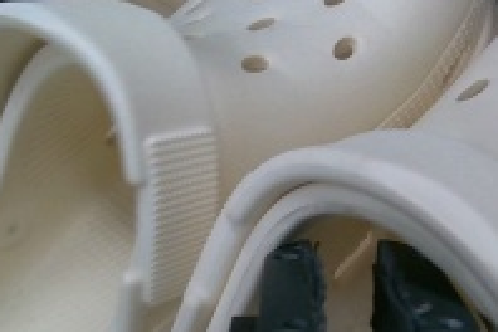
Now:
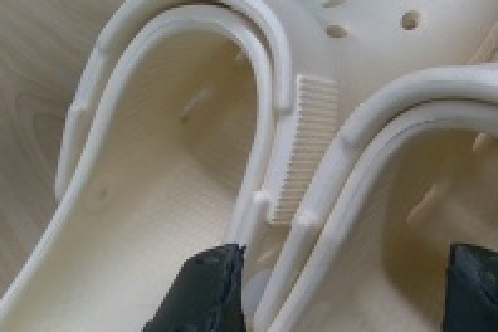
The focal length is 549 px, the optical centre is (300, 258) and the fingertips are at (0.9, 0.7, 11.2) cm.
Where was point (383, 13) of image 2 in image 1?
[314, 40]
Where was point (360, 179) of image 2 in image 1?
[250, 259]
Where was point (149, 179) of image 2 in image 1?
[68, 212]
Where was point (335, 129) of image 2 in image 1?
[222, 199]
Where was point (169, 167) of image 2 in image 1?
[85, 202]
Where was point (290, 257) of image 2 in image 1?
out of view
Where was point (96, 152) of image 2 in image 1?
out of view
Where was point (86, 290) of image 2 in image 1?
out of view
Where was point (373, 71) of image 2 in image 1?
[295, 111]
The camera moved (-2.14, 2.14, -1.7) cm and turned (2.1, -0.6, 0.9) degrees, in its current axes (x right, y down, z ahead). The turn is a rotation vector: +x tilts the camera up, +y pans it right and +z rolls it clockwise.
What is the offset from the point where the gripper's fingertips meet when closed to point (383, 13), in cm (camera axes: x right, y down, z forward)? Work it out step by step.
Same point in image 1: (314, 40)
Lens distortion: small
Without the rotation = (314, 40) rotated by (-2.1, 0.6, -0.9) degrees = (316, 63)
Shift in x = 316 − 383 = -67 px
Pixels from centre = 316 − 300 = 16 px
Depth = (focal length × move right − pixels from centre × move ahead) / shift = (549 × (-2.14) − 16 × (-1.7)) / (-67) = (-1174.86 − (-27.2)) / (-67) = -1147.66 / (-67) = 17.1 cm
Right of the camera = (x − centre x) × depth / focal length = (383 − 300) × 17.1 / 549 = 2.6 cm
Down from the camera = (y − centre y) × depth / focal length = (13 − 258) × 17.1 / 549 = -7.6 cm
From the fingertips = (right, down, depth) − fingertips = (2.6, -7.6, 17.1) − (0.9, 0.7, 11.2) = (1.7, -8.3, 5.9) cm
Between the fingers? no
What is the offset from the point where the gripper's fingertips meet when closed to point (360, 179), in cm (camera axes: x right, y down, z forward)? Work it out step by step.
Same point in image 1: (250, 259)
Lens distortion: small
Without the rotation = (250, 259) rotated by (-2.1, 0.6, -0.9) degrees = (256, 280)
Shift in x = 256 − 360 = -104 px
Pixels from centre = 256 − 300 = -44 px
Depth = (focal length × move right − pixels from centre × move ahead) / shift = (549 × (-2.14) − (-44) × (-1.7)) / (-104) = (-1174.86 − 74.8) / (-104) = -1249.66 / (-104) = 12.0 cm
Right of the camera = (x − centre x) × depth / focal length = (360 − 300) × 12.0 / 549 = 1.3 cm
Down from the camera = (y − centre y) × depth / focal length = (179 − 258) × 12.0 / 549 = -1.7 cm
From the fingertips = (right, down, depth) − fingertips = (1.3, -1.7, 12.0) − (0.9, 0.7, 11.2) = (0.4, -2.4, 0.8) cm
Between the fingers? no
